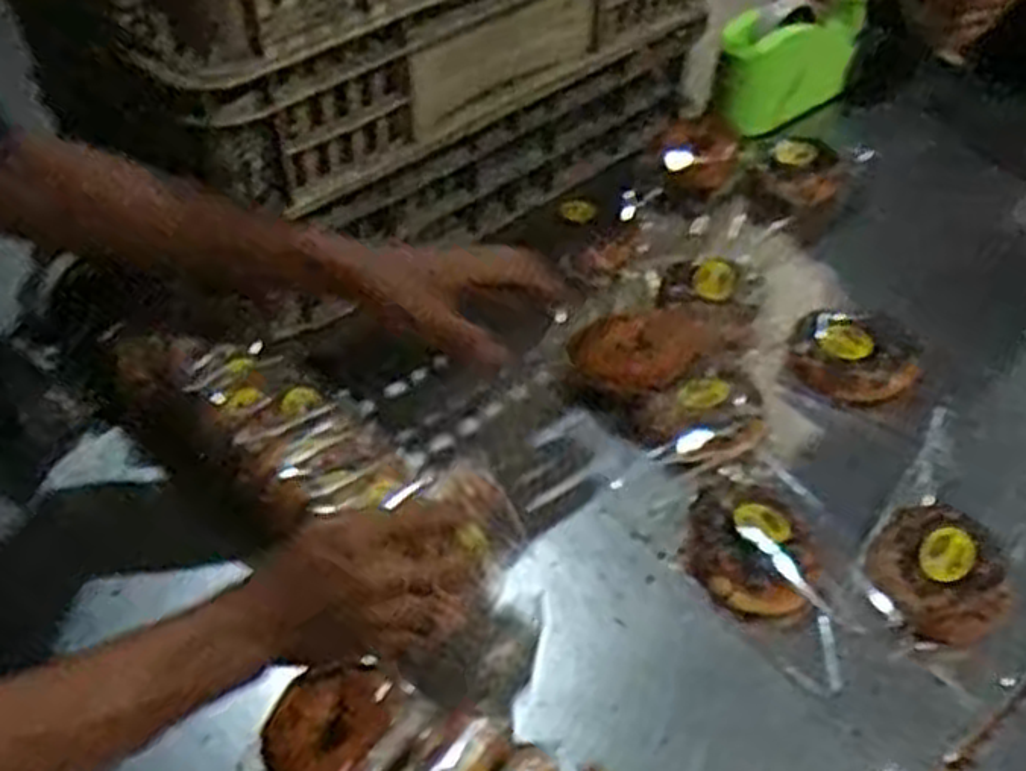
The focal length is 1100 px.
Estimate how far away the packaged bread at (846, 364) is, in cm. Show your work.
Edge pixels: (785, 362), (920, 361)
Actual size ~ 11.3 cm
Size in pixels = sqrt((920 - 785)**2 + (362 - 361)**2) = 135 px
Depth = focal length * actual size / size in pixels = 1100 * 11.3 / 135 = 92.1 cm
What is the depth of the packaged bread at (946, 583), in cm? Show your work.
Edge pixels: (864, 570), (1006, 570)
Actual size ~ 9.9 cm
Size in pixels = 1006 - 864 = 142 px
Depth = focal length * actual size / size in pixels = 1100 * 9.9 / 142 = 76.7 cm
